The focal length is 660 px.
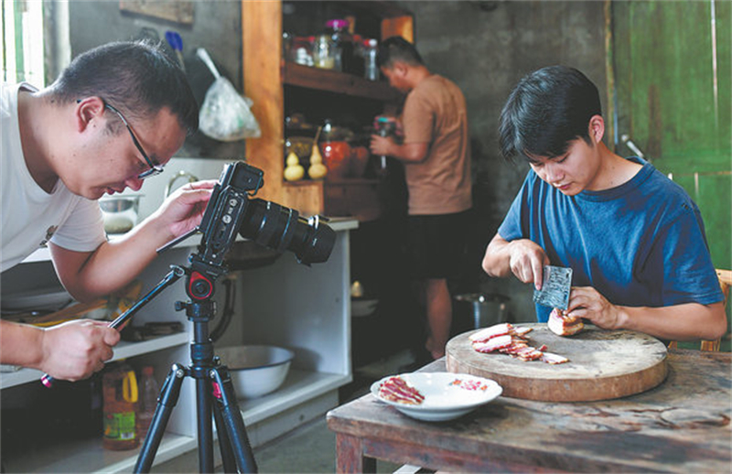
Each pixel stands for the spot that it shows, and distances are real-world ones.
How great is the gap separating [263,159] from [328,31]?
0.98 m

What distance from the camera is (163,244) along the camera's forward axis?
5.40 ft

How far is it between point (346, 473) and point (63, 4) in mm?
2359

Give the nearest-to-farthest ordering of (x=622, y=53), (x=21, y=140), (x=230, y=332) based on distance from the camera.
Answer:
(x=21, y=140) < (x=230, y=332) < (x=622, y=53)

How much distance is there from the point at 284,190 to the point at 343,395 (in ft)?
3.63

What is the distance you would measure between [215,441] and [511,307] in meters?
2.57

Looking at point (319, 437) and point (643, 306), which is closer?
point (643, 306)

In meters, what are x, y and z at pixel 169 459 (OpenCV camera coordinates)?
(-0.70, 0.79, 2.34)

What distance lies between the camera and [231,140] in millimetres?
3195

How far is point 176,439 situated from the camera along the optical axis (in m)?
2.40

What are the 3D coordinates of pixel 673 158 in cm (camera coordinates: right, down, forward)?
(183, -46, 390)

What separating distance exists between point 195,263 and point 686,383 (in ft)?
3.07

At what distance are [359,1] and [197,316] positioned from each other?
320 cm

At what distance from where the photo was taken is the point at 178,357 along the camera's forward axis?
2438 mm

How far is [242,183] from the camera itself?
1289mm

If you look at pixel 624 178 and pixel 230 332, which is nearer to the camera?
pixel 624 178

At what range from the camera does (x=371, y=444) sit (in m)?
1.02

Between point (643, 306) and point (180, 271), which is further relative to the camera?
point (643, 306)

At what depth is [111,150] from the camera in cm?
125

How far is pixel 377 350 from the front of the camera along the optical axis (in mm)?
4164

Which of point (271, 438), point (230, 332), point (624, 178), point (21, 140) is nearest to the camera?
point (21, 140)

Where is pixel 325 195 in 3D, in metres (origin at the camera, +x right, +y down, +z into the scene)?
(-0.20, -0.21, 3.28)

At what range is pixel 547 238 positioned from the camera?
1.76m
